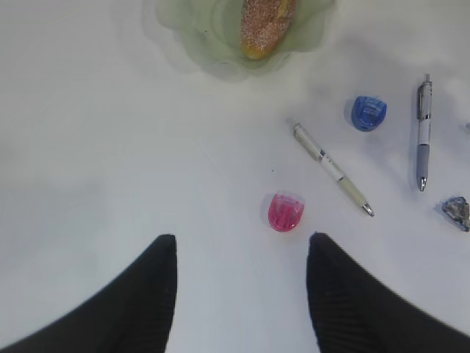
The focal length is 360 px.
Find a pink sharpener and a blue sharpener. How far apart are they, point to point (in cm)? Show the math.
Pink sharpener: pixel (286, 209), depth ~ 41.2 cm
Blue sharpener: pixel (369, 109), depth ~ 43.4 cm
Difference in the image plane ~ 15.4 cm
Depth difference = 43.4 - 41.2 = 2.2 cm
Total distance = sqrt(difference in the image plane**2 + depth difference**2) = sqrt(15.4**2 + 2.2**2) = 15.6 cm
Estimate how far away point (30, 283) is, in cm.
41.3
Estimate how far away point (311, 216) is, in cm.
42.2
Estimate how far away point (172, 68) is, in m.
0.475
